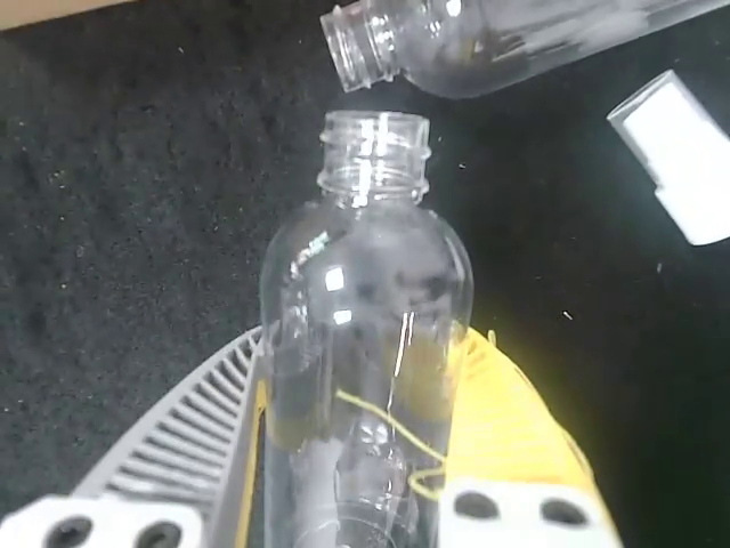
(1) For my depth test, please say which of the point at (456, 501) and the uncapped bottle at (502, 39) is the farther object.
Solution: the uncapped bottle at (502, 39)
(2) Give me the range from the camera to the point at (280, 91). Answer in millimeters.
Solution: 155 mm
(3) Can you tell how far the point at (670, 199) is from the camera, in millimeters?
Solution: 147 mm
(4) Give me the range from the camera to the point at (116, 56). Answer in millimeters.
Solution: 159 mm
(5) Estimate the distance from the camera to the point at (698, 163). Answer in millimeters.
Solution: 145 mm
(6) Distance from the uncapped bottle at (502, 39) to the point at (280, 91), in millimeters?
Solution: 66 mm
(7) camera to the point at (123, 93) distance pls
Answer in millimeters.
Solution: 159 mm
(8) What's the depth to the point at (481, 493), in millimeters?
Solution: 77 mm
